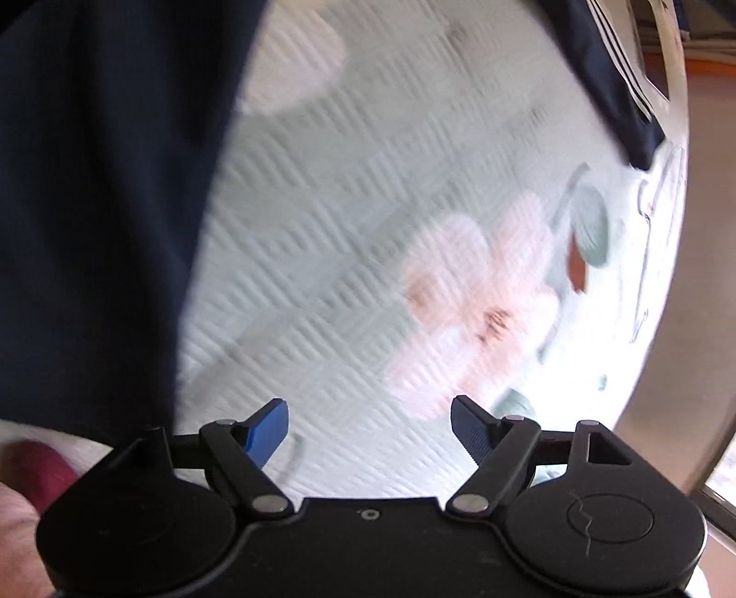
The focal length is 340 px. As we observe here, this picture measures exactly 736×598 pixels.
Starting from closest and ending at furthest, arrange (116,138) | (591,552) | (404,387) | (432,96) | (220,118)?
(591,552)
(116,138)
(220,118)
(432,96)
(404,387)

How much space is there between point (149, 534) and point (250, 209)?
15.7 centimetres

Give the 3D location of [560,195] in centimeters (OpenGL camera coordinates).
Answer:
(18.0, 12.3, -28.3)

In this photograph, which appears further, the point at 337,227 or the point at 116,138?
the point at 337,227

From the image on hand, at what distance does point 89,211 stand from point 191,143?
58mm

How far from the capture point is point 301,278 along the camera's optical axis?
195 millimetres

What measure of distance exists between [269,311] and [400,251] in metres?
0.09

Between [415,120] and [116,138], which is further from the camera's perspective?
[415,120]

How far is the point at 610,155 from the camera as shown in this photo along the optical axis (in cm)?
31.1

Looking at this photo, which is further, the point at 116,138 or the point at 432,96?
the point at 432,96

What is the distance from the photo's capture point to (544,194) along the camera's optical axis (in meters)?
0.27

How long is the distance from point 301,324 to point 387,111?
0.14 m

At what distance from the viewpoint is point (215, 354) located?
0.18 meters

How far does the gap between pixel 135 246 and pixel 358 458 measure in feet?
0.77

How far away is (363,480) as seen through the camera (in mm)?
294

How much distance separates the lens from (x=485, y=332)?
0.963ft

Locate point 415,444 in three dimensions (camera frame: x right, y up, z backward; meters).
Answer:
(0.039, -0.114, -0.308)

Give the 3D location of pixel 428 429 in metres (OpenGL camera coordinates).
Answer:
(0.051, -0.100, -0.309)

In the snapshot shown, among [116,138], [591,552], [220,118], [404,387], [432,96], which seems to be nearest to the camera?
[591,552]

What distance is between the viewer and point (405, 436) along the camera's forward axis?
296 mm

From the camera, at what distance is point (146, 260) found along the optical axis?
5.32 inches

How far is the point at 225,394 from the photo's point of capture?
0.648 feet

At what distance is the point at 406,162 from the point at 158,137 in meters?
0.14
